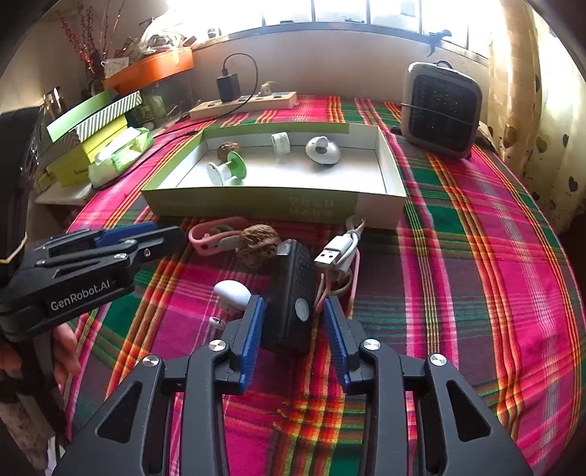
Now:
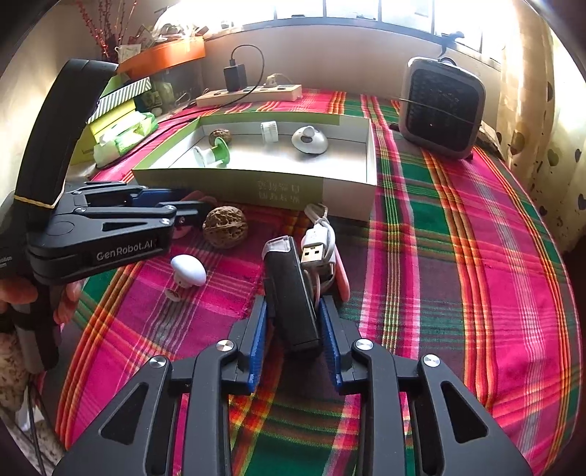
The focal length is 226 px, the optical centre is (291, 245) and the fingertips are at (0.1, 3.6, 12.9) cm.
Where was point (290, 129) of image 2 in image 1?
[301, 140]
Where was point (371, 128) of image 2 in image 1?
[381, 136]
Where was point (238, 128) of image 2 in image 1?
[245, 140]
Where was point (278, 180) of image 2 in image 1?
[309, 196]
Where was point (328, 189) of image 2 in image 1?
[362, 202]
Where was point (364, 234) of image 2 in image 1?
[394, 242]
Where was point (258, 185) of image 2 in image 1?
[290, 202]
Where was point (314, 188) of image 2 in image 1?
[345, 202]
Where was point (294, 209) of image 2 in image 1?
[325, 222]
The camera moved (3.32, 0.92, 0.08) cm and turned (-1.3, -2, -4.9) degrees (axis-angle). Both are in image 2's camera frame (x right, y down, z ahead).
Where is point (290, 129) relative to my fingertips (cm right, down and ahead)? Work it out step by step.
In image 1: (301, 140)
Lens distortion: small
Without the rotation = (301, 140) rotated by (1.3, 2, 4.9) degrees = (318, 135)
Shift in x = 318 − 290 = 28 px
Pixels from centre = 318 − 291 = 27 px
Depth = (focal length × move right − pixels from centre × move ahead) ÷ shift = (226 × 3.32 − 27 × 0.08) ÷ 28 = (750.32 − 2.16) ÷ 28 = 748.16 ÷ 28 = 26.7 cm
Right of the camera ≈ -0.1 cm
Down from the camera ≈ -15.1 cm
Offset = (right, down, depth) − fingertips = (-0.1, -15.1, 26.7) − (0.1, 3.6, 12.9) = (-0.2, -18.7, 13.8) cm
Is that point where the fingertips would close? no
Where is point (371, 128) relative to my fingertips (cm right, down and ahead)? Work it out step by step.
In image 1: (381, 136)
Lens distortion: too large to triangulate
Depth by eye ≈ 21.2 cm
Right of the camera ≈ 8.7 cm
Down from the camera ≈ -12.8 cm
Offset = (right, down, depth) − fingertips = (8.7, -12.8, 21.2) − (0.1, 3.6, 12.9) = (8.6, -16.4, 8.3) cm
Is that point where the fingertips would close? no
